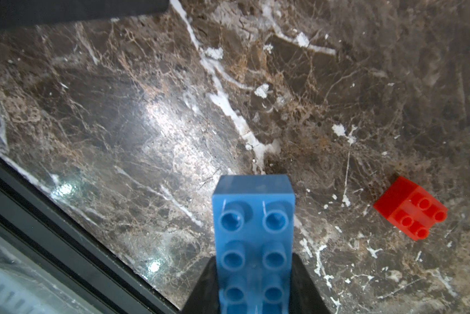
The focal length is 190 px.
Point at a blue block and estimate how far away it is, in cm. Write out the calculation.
Pixel: (252, 200)
Edges: (216, 251), (291, 251)
Apparent size = 291 - 216 = 75 px
True size ≈ 3.0 cm
Distance from the camera = focal length × true size / apparent size = 190 × 3.0 / 75 = 7.6 cm
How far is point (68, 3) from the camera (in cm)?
4.7
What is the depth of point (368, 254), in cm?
17.0
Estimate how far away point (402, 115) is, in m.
0.137
